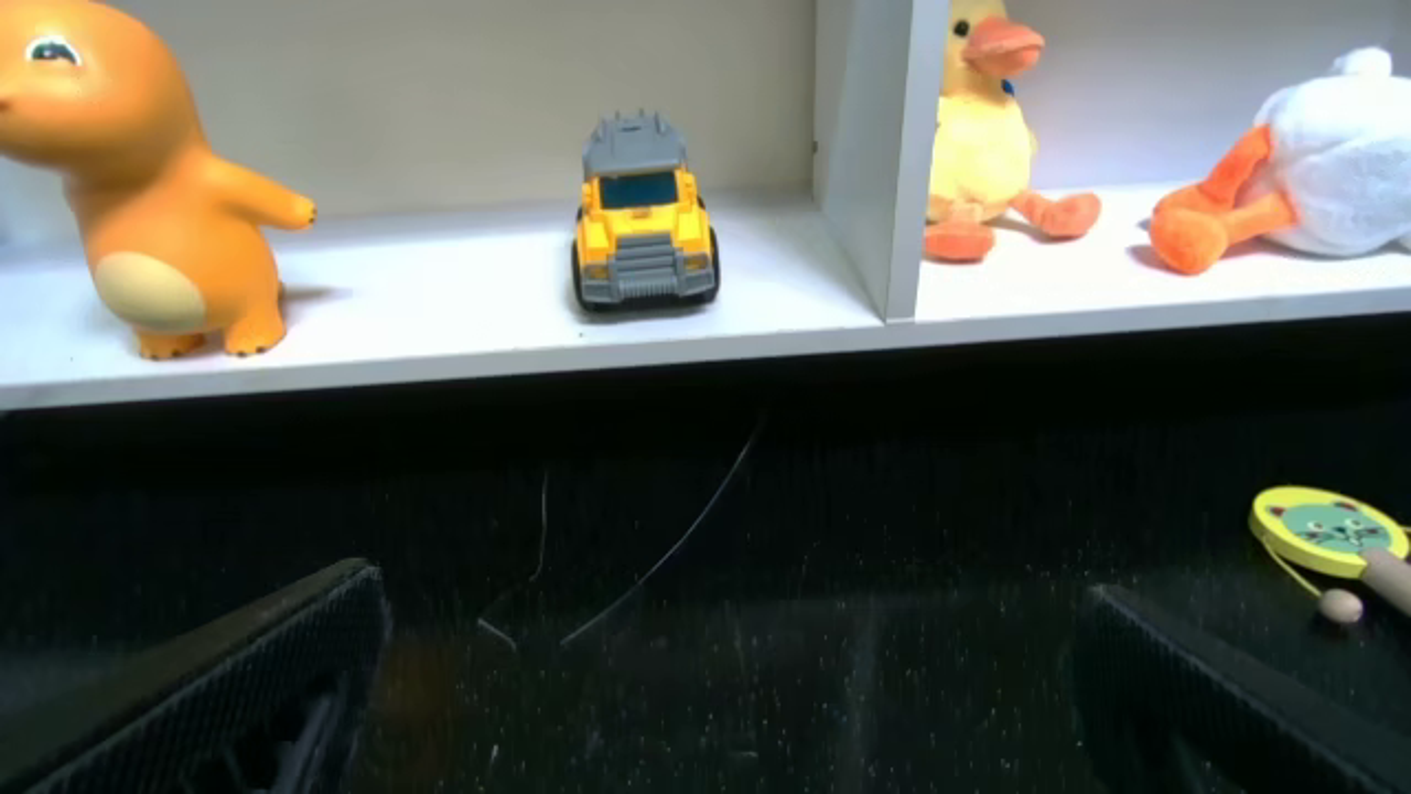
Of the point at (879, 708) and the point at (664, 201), the point at (879, 708) is lower.
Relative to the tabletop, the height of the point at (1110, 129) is 0.130m.
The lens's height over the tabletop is 0.233m.
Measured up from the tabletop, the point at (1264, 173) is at 0.131m.
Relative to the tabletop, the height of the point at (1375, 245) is 0.106m.
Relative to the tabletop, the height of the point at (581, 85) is 0.167m.
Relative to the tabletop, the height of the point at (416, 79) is 0.177m.
